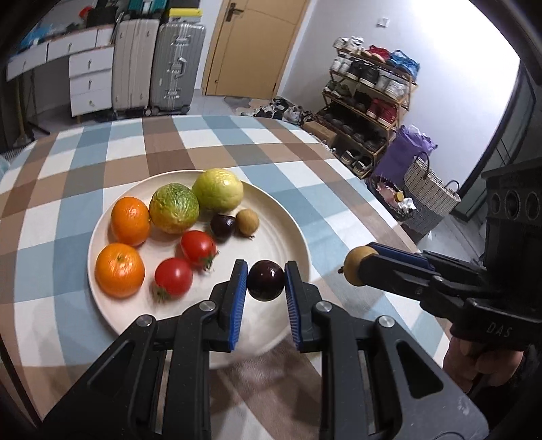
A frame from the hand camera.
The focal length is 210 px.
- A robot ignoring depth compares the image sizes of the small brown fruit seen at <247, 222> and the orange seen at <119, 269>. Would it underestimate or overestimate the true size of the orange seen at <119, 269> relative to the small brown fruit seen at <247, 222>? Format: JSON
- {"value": "overestimate"}
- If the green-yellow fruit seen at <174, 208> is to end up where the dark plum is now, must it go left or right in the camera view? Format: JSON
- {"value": "right"}
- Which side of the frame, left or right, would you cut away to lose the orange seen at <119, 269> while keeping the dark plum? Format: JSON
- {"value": "left"}
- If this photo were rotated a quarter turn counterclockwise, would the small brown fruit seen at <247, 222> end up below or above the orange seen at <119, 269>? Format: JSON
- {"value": "above"}
